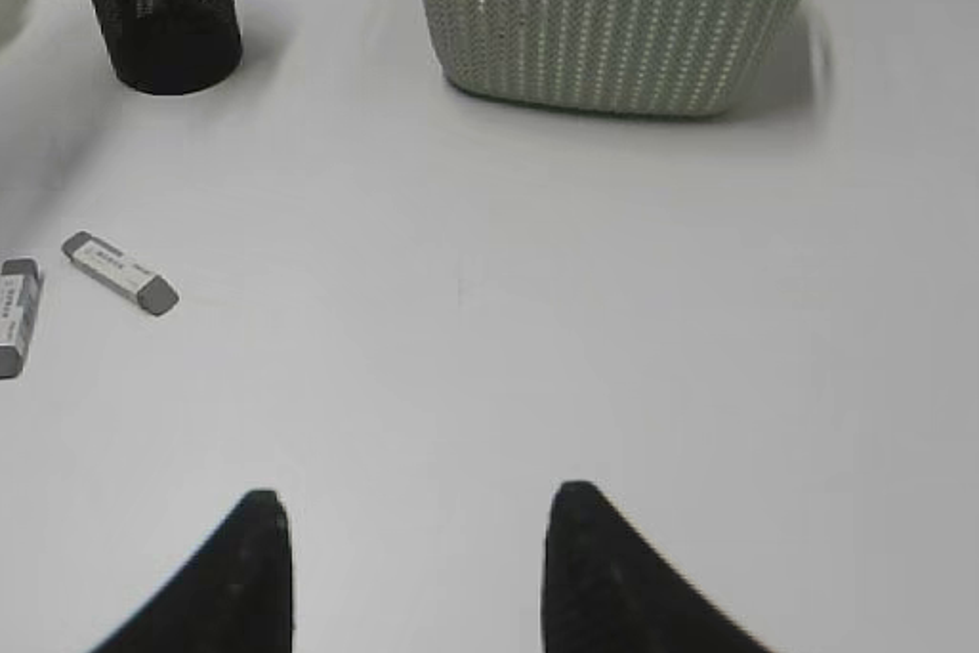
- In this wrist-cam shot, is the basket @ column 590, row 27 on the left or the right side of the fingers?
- Right.
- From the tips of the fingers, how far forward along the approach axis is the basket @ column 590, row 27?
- 38.3 centimetres.
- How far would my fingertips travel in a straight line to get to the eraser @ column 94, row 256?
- 36.5 centimetres.
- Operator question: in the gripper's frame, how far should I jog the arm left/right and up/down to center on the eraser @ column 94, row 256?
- 14.8 centimetres to the left, then 6.3 centimetres down.
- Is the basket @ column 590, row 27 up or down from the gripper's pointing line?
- Up.
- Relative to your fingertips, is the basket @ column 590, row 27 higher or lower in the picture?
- Higher.
